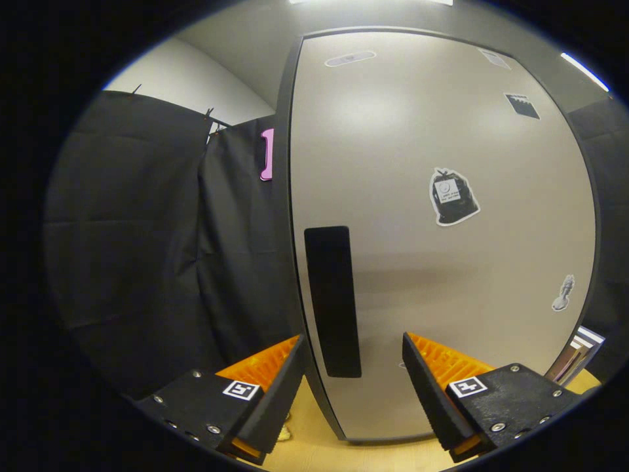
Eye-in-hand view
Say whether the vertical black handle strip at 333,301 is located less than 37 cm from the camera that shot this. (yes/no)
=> yes
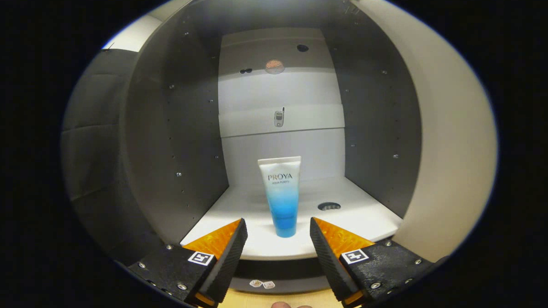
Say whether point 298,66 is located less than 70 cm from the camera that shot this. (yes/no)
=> yes
